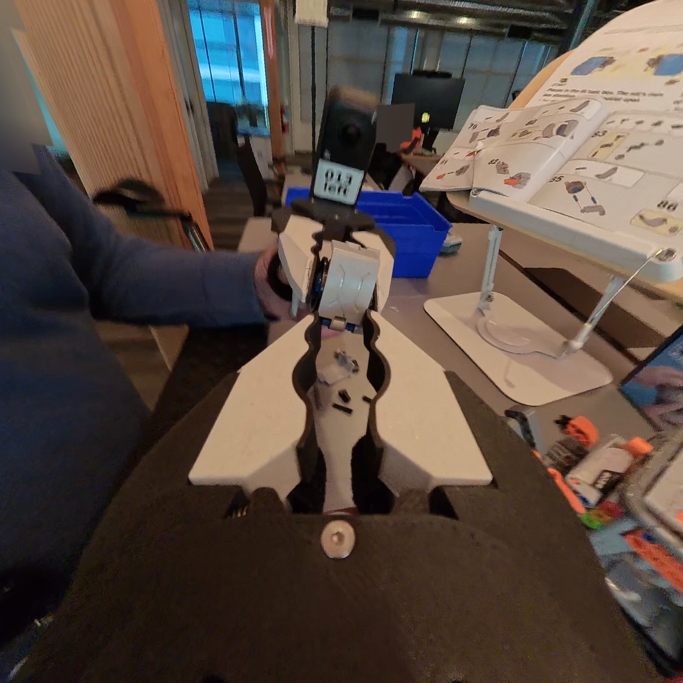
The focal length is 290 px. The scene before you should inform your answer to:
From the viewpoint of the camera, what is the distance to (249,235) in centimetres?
64.9

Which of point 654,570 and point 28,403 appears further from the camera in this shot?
point 28,403

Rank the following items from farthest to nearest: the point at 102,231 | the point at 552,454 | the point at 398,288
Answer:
the point at 398,288 > the point at 102,231 > the point at 552,454

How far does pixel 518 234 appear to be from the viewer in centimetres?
76.7

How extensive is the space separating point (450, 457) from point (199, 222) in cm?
83.4

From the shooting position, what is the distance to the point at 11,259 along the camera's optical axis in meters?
0.17

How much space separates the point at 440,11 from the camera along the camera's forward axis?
4692 millimetres

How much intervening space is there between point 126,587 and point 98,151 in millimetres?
768

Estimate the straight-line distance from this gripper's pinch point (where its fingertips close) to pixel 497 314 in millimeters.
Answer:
396

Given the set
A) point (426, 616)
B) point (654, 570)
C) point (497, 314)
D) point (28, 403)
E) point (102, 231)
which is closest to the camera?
point (426, 616)

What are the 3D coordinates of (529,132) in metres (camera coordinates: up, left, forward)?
(0.242, -0.218, 0.332)

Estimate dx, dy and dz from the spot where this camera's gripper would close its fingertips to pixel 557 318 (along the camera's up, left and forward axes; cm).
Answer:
(2.2, -35.4, 31.7)

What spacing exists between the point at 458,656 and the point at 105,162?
80.1 cm

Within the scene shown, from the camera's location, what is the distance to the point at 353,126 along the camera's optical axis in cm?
21.5

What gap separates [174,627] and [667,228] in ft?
1.24

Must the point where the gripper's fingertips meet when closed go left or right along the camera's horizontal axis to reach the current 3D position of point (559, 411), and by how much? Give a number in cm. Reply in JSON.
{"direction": "right", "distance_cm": 24.8}

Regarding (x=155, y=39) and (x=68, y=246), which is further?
(x=155, y=39)

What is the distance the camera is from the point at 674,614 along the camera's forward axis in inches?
6.33

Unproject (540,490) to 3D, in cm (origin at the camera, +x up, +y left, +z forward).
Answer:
(-3.2, -4.2, 6.1)

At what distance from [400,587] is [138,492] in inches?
2.13

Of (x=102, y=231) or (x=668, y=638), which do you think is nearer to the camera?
(x=668, y=638)

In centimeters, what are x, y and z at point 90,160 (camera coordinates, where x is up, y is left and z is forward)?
(34.7, 48.1, 55.0)

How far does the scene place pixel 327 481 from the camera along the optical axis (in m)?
0.25

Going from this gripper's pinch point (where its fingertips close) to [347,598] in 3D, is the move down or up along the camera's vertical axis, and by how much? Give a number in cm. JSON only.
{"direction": "down", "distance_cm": 5.3}

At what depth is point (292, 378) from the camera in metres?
0.09

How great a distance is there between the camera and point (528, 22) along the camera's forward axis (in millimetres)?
4737

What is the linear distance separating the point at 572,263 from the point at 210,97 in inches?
248.97
